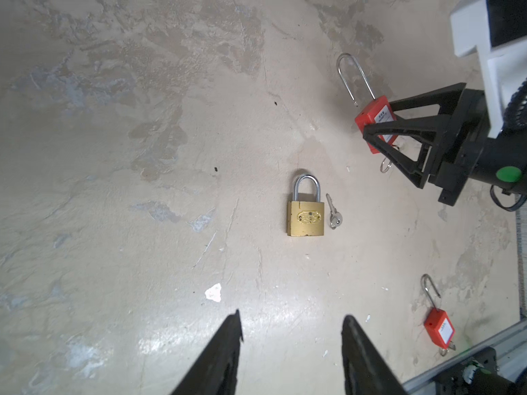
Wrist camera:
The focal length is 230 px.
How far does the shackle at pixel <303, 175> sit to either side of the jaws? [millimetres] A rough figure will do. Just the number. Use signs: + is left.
-18
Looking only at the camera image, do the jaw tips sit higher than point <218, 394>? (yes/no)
yes
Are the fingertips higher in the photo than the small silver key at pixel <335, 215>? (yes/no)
no
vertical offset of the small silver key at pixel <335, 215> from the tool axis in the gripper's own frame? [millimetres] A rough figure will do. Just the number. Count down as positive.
73
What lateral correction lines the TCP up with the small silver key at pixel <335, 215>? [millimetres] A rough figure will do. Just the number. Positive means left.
-63
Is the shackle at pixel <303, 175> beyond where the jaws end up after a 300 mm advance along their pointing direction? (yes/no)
no
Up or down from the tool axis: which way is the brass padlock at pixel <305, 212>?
down
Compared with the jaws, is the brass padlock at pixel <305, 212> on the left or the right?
right
